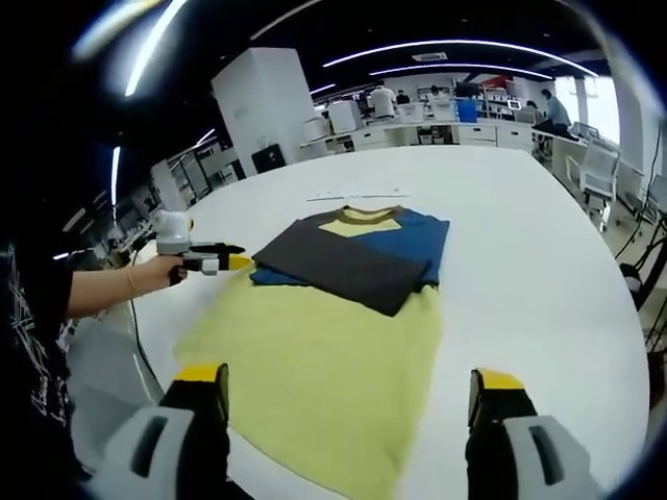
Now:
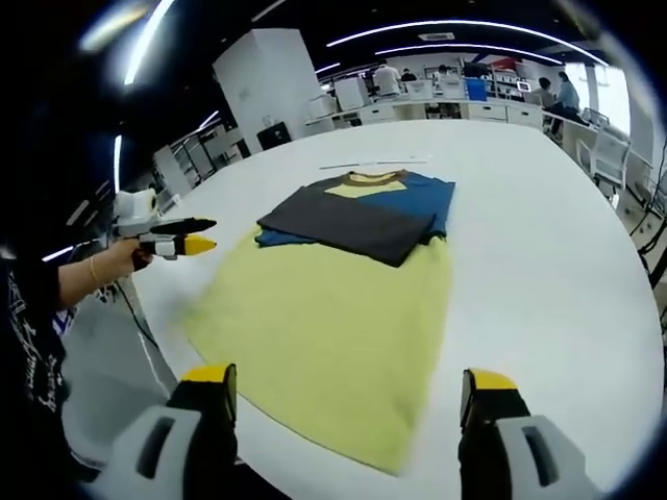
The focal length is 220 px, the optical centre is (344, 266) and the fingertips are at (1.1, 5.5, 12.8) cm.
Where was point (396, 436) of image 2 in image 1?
[381, 475]
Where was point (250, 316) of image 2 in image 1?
[244, 356]
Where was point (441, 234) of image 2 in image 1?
[434, 283]
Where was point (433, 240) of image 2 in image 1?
[425, 288]
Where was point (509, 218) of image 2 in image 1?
[498, 257]
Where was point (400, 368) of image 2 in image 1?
[389, 418]
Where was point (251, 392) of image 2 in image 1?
[249, 431]
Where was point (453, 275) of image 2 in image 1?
[443, 324]
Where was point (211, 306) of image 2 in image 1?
[206, 343]
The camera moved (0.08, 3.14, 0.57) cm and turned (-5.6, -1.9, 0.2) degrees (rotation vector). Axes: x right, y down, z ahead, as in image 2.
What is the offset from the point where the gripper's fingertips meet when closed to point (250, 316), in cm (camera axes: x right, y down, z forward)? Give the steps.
In image 1: (244, 356)
Lens distortion: too large to triangulate
Depth ≈ 24.3 cm
Right of the camera ≈ -11.4 cm
Down from the camera ≈ 6.0 cm
Offset = (right, down, depth) - fingertips = (-11.4, 6.0, 24.3) - (1.1, 5.5, 12.8) = (-12.5, 0.5, 11.5) cm
Would the fingertips close on that exact spot? no
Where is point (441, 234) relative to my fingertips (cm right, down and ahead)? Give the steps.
In image 1: (434, 283)
Lens distortion: too large to triangulate
Depth ≈ 23.8 cm
Right of the camera ≈ 11.3 cm
Down from the camera ≈ -3.7 cm
Offset = (right, down, depth) - fingertips = (11.3, -3.7, 23.8) - (1.1, 5.5, 12.8) = (10.2, -9.2, 11.0) cm
Would the fingertips close on that exact spot? no
